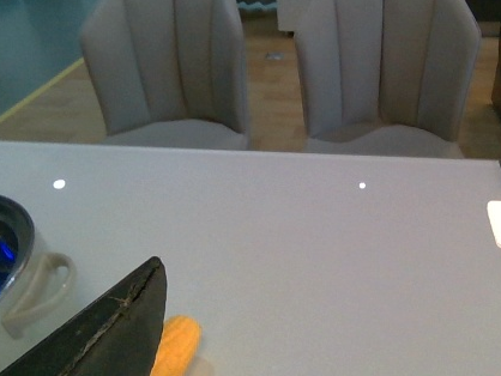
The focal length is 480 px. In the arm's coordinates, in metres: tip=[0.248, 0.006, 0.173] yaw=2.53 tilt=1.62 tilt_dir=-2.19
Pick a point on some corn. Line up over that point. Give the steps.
Corn: at (166, 363)
Going straight down, the gripper lands: below the image
Gap right in the image ≈ -0.156 m
Gap up in the image ≈ 0.219 m
Image right, in the arm's axes = (cos(yaw), sin(yaw)) = (cos(2.53), sin(2.53)) = (-0.819, 0.574)
Image up, in the arm's axes = (-sin(yaw), cos(yaw)) = (-0.574, -0.819)
Move = gap right × image right + gap up × image up = -0.156 × (-0.819, 0.574) + 0.219 × (-0.574, -0.819) = (0.002, -0.269) m
Target = tip + move = (0.248, 0.006) + (0.002, -0.269) = (0.250, -0.263) m
Length of the move = √(0.002² + (-0.269)²) = 0.269 m
Lined up before the move (within 0.02 m)? 0.269 ≥ 0.02, so no
